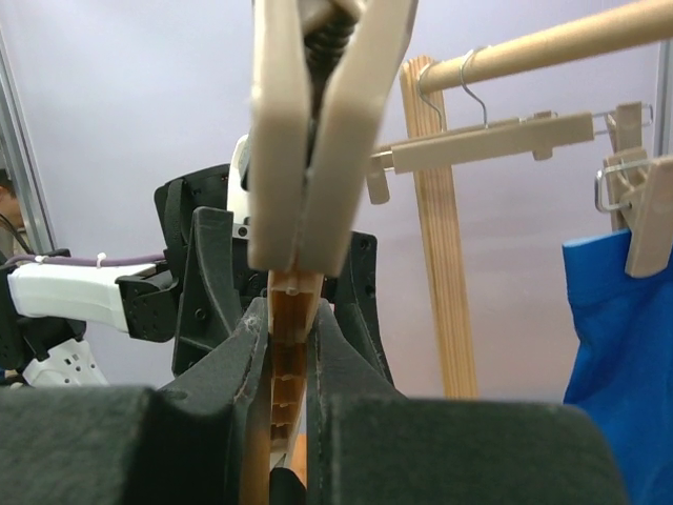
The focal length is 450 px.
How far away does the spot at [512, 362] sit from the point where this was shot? 81.4 centimetres
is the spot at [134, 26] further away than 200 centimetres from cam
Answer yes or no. No
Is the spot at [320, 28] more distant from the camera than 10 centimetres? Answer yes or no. No
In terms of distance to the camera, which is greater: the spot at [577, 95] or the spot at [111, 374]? The spot at [111, 374]
